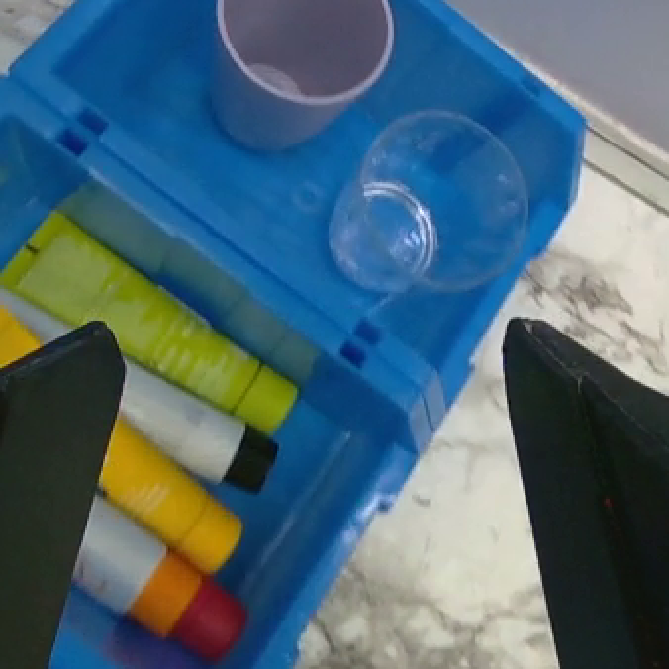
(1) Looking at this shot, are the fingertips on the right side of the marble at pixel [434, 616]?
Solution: no
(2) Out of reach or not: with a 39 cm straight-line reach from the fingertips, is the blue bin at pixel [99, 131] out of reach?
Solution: no
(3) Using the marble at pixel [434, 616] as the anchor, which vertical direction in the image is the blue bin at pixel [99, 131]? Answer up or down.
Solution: up
